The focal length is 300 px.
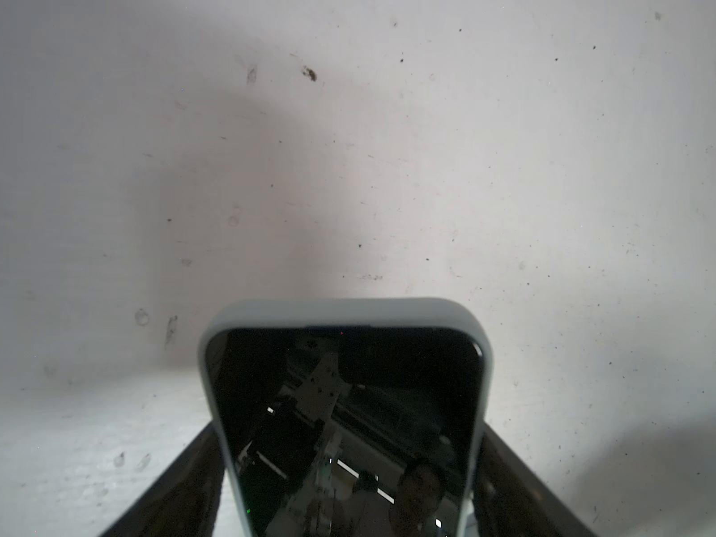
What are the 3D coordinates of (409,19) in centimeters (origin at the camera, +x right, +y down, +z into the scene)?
(2.4, -10.9, 14.0)

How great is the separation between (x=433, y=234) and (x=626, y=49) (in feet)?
0.688

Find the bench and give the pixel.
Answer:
(521, 139)

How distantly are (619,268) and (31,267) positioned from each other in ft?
1.107

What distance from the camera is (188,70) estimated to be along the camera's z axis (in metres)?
0.102

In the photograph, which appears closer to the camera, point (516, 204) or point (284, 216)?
point (284, 216)

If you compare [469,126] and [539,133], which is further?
[539,133]

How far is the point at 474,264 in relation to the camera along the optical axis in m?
0.172

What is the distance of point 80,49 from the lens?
8.9 centimetres

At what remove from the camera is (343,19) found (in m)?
0.126

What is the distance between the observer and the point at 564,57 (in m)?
0.192

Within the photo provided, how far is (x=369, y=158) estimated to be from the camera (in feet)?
0.451

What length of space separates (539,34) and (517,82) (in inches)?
1.33

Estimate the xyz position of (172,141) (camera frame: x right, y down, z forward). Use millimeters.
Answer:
(-65, -41, 102)

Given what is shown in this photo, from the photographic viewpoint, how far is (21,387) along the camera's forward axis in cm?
9.0

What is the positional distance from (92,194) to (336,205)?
8.6cm

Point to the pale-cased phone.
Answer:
(344, 395)

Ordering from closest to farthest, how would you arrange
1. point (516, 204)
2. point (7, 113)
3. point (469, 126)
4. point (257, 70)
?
point (7, 113)
point (257, 70)
point (469, 126)
point (516, 204)

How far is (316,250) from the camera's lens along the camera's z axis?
130 mm
